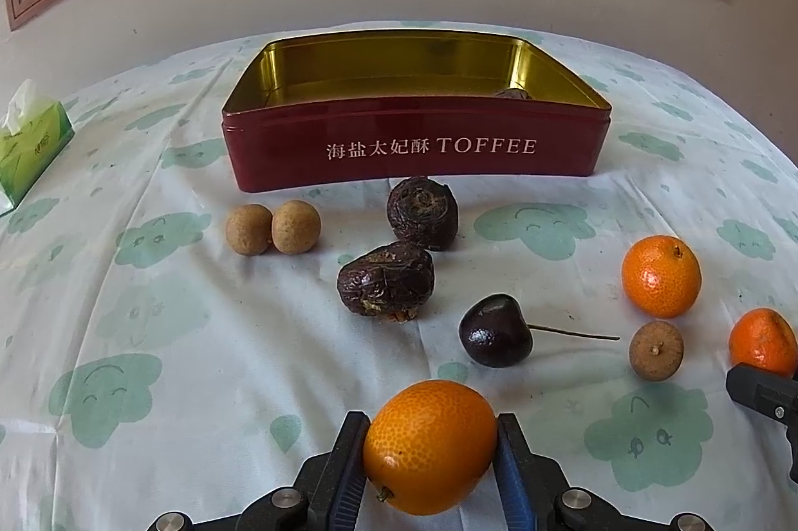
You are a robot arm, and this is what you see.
[request] Quick check: width of the orange near column 428, row 446? (in centimeters)
[reply] 3.3 cm
[request] If you measured straight from the orange near column 428, row 446 to the dark wrinkled fruit near column 421, row 205 with a ruler, what would you get? (in centimeters)
[reply] 11.5 cm
[request] please estimate depth for the dark wrinkled fruit near column 421, row 205
(in centimeters)
[reply] 17.5 cm
